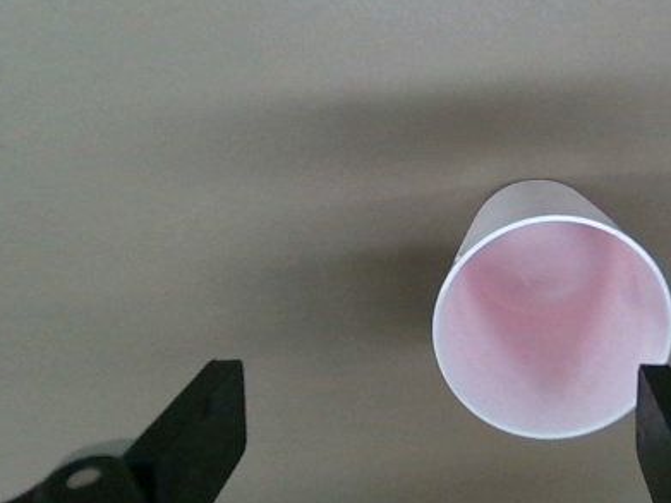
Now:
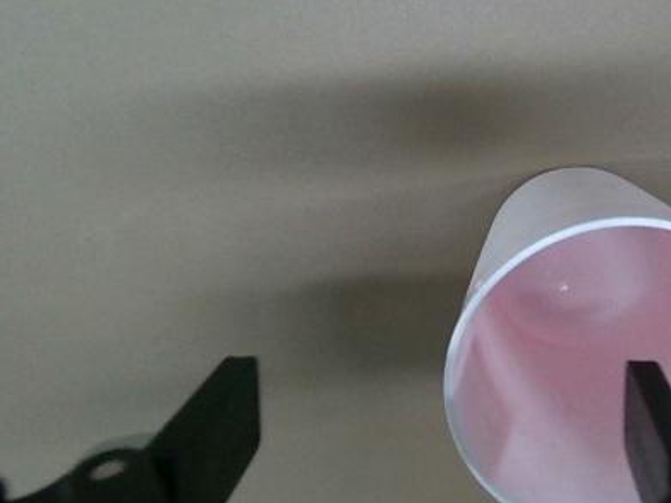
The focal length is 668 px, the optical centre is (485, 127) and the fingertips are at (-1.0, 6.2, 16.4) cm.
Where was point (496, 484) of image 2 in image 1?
[472, 403]
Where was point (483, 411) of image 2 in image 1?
[460, 350]
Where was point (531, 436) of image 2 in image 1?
[496, 374]
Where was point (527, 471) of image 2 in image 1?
[493, 396]
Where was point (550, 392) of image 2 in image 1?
[511, 346]
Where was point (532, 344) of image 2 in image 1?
[497, 309]
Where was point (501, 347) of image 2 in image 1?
[474, 310]
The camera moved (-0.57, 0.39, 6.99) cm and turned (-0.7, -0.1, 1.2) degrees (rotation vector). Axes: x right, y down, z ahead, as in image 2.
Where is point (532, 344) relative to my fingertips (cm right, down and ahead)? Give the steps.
Same point in image 1: (497, 309)
Lens distortion: small
Without the rotation = (497, 309) rotated by (0.7, 0.1, -1.2) degrees = (502, 300)
Shift in y = 300 - 344 = -44 px
Pixels from centre = 300 - 127 = 173 px
Depth = (focal length · move down - pixels from centre · move ahead) / shift = (668 · 0.39 - 173 · 6.99) / (-44) = (260.52 - 1209.27) / (-44) = -948.75 / (-44) = 21.6 cm
Right of the camera = (x - centre x) · depth / focal length = (532 - 485) · 21.6 / 668 = 1.5 cm
Down from the camera = (y - centre y) · depth / focal length = (344 - 127) · 21.6 / 668 = 7.0 cm
Offset = (right, down, depth) - fingertips = (1.5, 7.0, 21.6) - (-1.0, 6.2, 16.4) = (2.5, 0.8, 5.2) cm
Would the fingertips close on that exact spot? no
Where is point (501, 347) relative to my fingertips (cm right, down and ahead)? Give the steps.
Same point in image 1: (474, 310)
Lens distortion: small
Without the rotation = (474, 310) rotated by (0.7, 0.1, -1.2) degrees = (479, 301)
Shift in y = 301 - 347 = -46 px
Pixels from centre = 301 - 127 = 174 px
Depth = (focal length · move down - pixels from centre · move ahead) / shift = (668 · 0.39 - 174 · 6.99) / (-46) = (260.52 - 1216.26) / (-46) = -955.74 / (-46) = 20.8 cm
Right of the camera = (x - centre x) · depth / focal length = (501 - 485) · 20.8 / 668 = 0.5 cm
Down from the camera = (y - centre y) · depth / focal length = (347 - 127) · 20.8 / 668 = 6.9 cm
Offset = (right, down, depth) - fingertips = (0.5, 6.9, 20.8) - (-1.0, 6.2, 16.4) = (1.5, 0.7, 4.4) cm
Would the fingertips close on that exact spot? no
